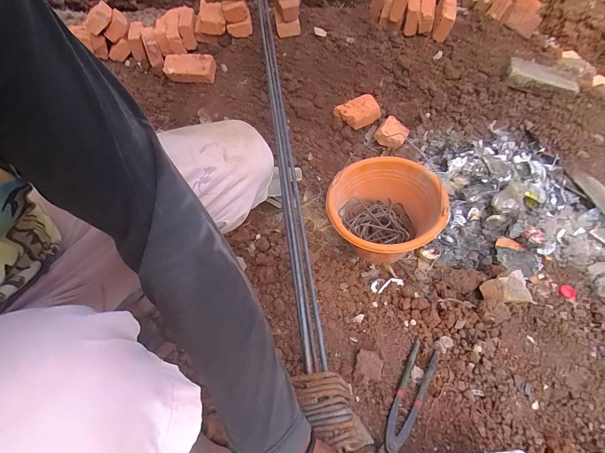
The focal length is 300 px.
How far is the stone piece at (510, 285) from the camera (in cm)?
66.8
